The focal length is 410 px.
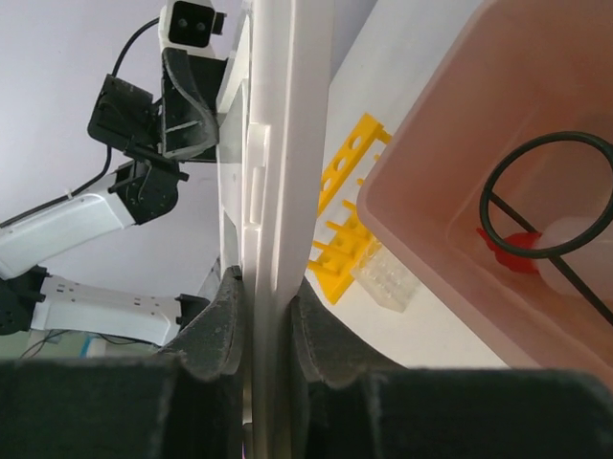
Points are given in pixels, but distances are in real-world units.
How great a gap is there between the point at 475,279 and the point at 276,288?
26.3 cm

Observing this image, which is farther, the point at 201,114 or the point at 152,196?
the point at 152,196

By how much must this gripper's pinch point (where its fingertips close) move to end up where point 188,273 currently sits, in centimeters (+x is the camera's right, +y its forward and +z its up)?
(-26.6, 80.2, -8.5)

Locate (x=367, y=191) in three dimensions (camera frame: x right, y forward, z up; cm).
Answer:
(5.2, 36.3, 3.3)

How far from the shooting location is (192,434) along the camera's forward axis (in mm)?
43

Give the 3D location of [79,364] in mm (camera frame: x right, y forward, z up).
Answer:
(-19, 33, -11)

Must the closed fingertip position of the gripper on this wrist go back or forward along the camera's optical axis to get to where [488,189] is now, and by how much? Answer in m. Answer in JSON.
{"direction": "forward", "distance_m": 0.150}

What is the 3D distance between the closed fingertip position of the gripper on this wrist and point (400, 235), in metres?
0.197

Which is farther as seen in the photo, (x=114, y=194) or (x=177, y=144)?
(x=114, y=194)

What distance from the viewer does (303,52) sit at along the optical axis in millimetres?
95

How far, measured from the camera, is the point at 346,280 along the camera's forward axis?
56.0 cm

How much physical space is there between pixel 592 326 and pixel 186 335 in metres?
0.343

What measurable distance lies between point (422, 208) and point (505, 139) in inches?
4.21

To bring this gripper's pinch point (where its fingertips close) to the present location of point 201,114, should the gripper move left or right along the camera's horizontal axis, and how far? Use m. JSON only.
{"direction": "left", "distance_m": 0.073}

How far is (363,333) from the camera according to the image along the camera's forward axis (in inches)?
20.22

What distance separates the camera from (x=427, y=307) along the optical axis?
0.451m

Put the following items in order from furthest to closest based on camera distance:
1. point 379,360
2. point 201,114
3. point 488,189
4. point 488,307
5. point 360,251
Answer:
point 360,251, point 201,114, point 488,189, point 488,307, point 379,360

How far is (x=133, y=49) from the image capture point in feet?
2.324

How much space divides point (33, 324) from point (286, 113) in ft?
1.835

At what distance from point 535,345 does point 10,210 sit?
0.872m

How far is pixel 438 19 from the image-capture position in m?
0.607

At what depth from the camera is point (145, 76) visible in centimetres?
73.5

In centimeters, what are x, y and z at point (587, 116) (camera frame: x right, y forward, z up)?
(25.1, 38.5, 10.2)

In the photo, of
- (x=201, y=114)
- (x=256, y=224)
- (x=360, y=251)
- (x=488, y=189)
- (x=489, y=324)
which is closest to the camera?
(x=256, y=224)

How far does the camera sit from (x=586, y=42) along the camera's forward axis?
0.317 meters

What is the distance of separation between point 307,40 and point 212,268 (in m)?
0.909

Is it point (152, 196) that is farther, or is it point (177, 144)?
point (152, 196)
